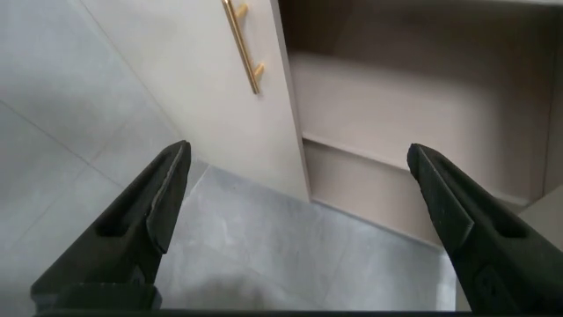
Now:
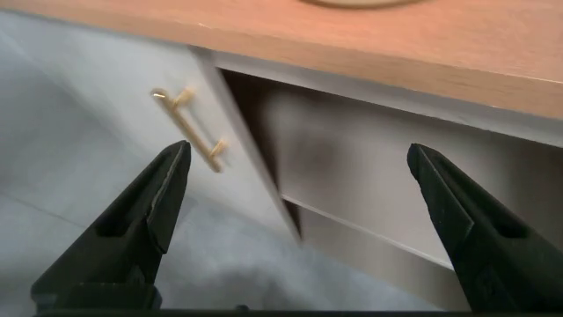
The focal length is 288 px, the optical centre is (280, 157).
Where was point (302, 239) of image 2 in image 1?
[312, 193]
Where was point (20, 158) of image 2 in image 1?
[61, 101]
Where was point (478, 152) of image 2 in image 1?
[472, 98]
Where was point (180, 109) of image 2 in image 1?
[234, 32]
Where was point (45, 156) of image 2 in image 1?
[81, 102]
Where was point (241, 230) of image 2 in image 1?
[250, 194]
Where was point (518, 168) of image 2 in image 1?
[506, 108]
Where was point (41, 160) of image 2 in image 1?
[77, 106]
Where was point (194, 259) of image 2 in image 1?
[205, 222]
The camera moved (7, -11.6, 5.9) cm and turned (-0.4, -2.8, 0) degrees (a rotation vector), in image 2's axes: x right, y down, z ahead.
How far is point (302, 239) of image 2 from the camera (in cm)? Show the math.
In image 1: (312, 193)
Lens distortion: small
Without the rotation = (312, 193) rotated by (0.4, 2.8, 0) degrees = (326, 191)
Shift in y = 191 - 239 = -48 px
Pixels from centre = 191 - 157 = 34 px
Depth = (focal length * move down - pixels from centre * move ahead) / shift = (288 * (-11.6) - 34 * 5.9) / (-48) = (-3340.8 - 200.6) / (-48) = -3541.4 / (-48) = 73.8 cm
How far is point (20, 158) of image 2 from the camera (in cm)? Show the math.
In image 1: (61, 101)
Lens distortion: small
Without the rotation = (61, 101) rotated by (0.4, 2.8, 0) degrees = (82, 101)
Shift in x = 82 - 20 = 62 px
Pixels from centre = 82 - 280 = -198 px
Depth = (focal length * move right - pixels from centre * move ahead) / shift = (288 * 7 - (-198) * 5.9) / 62 = (2016 - (-1168.2)) / 62 = 3184.2 / 62 = 51.4 cm
